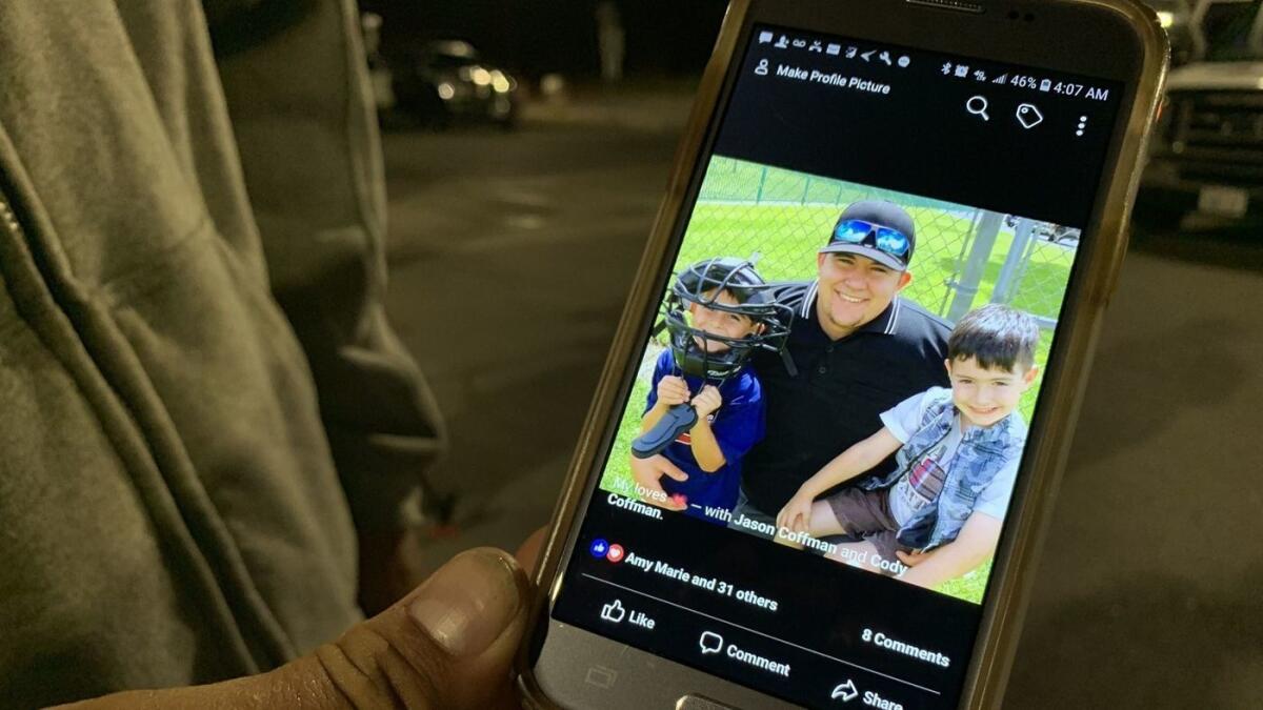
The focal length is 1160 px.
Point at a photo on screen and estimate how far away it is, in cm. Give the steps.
Location: (794, 315)
Endpoints: (634, 383), (1043, 360)
Size in pixels = √((1043 − 634)² + (383 − 360)²) = 410 px
Physical size ≈ 7.0 cm
Depth = focal length × physical size / size in pixels = 1160 × 7.0 / 410 = 19.8 cm
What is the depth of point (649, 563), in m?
0.205
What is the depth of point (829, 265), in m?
0.201
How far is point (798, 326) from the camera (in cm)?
20.2
